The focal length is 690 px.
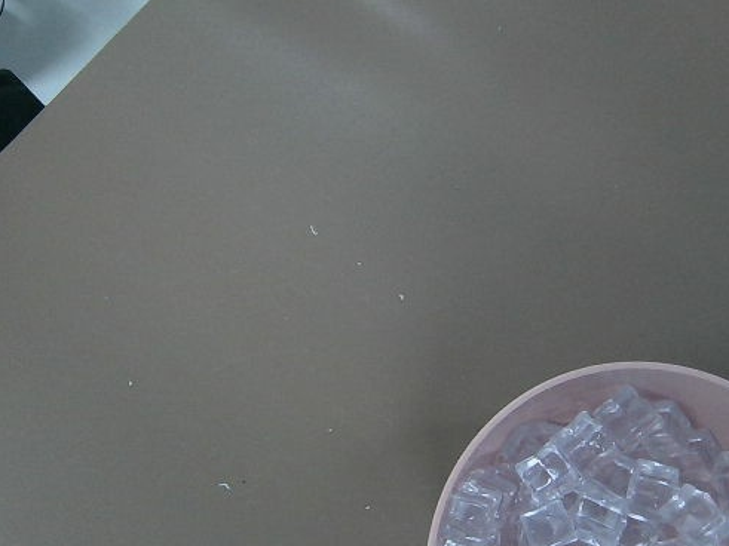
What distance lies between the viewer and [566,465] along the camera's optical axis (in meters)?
0.343

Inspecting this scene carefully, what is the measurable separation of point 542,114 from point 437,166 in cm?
8.0

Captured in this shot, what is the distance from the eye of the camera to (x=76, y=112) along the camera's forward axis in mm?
480

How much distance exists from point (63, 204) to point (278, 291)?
0.515 feet

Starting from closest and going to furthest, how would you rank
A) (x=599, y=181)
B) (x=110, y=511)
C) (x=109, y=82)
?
(x=110, y=511), (x=599, y=181), (x=109, y=82)

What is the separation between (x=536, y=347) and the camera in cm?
42.1

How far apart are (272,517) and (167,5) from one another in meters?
0.358

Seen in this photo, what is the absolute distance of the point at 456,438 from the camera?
1.342ft

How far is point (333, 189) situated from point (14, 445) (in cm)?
25.4

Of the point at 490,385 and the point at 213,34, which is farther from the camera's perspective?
the point at 213,34

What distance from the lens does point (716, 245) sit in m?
0.433

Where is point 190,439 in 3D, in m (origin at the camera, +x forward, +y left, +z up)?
(0.416, 0.105, -0.101)

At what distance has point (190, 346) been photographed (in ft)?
1.418

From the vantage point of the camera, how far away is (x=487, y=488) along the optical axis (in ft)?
1.104

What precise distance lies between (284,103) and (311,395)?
7.84 inches

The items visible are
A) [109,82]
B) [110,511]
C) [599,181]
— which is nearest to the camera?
[110,511]

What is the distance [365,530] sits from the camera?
397 mm

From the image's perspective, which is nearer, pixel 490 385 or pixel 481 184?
pixel 490 385

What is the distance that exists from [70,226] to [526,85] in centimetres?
31.7

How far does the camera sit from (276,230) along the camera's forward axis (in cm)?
45.0

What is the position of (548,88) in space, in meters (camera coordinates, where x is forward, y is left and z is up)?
(0.468, -0.124, 0.124)

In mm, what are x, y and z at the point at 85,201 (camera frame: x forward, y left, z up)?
(462, 184, 47)
